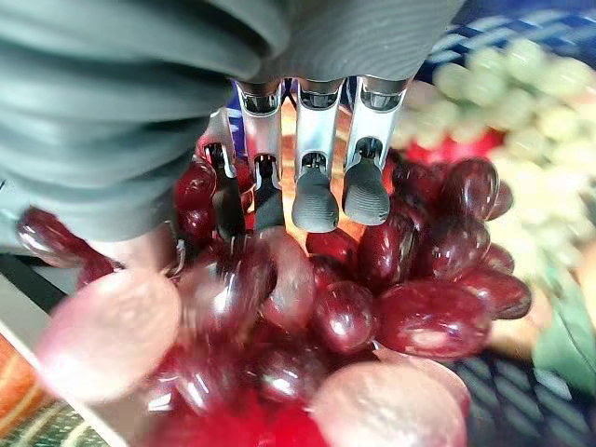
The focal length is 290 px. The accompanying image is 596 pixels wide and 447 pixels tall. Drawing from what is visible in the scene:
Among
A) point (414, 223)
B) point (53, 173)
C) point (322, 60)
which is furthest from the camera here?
point (414, 223)

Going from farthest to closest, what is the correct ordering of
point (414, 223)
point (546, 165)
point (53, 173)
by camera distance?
point (546, 165)
point (414, 223)
point (53, 173)

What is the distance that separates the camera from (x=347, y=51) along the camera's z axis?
74 mm

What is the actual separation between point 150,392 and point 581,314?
1.134ft

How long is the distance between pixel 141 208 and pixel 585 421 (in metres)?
0.334

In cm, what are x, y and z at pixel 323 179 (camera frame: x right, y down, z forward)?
(1.8, -2.6, 13.0)

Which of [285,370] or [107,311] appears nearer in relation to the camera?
[107,311]

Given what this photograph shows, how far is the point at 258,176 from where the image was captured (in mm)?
130

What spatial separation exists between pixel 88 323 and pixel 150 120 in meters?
0.045

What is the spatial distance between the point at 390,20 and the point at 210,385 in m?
0.102

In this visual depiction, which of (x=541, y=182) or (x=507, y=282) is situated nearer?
(x=507, y=282)

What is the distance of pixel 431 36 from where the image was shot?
73mm

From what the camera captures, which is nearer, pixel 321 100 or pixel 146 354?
pixel 146 354

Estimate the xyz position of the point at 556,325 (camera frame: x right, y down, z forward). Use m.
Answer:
(0.243, 0.079, 0.260)

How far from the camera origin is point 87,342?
61 mm

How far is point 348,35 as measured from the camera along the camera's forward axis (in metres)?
0.068

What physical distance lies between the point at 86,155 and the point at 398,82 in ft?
0.290

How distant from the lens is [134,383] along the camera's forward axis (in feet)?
0.224

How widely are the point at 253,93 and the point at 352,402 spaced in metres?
0.104

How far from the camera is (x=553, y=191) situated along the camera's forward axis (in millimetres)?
216

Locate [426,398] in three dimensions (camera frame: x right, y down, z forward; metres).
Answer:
(0.039, 0.044, 0.081)

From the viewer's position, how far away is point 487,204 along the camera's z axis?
0.101m

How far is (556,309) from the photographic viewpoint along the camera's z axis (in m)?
0.261
